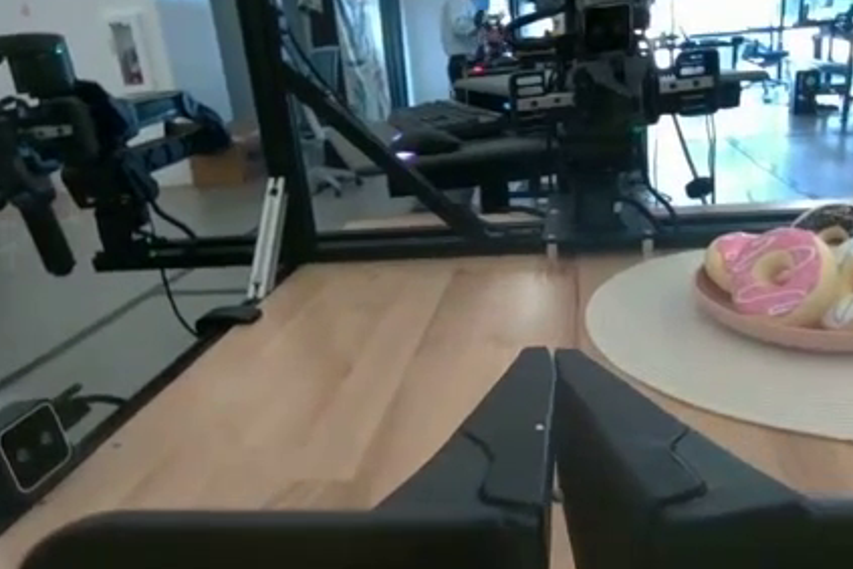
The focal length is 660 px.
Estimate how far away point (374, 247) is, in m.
0.777
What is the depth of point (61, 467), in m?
0.414
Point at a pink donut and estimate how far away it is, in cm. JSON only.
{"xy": [785, 267], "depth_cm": 50.8}
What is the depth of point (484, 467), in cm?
6.6
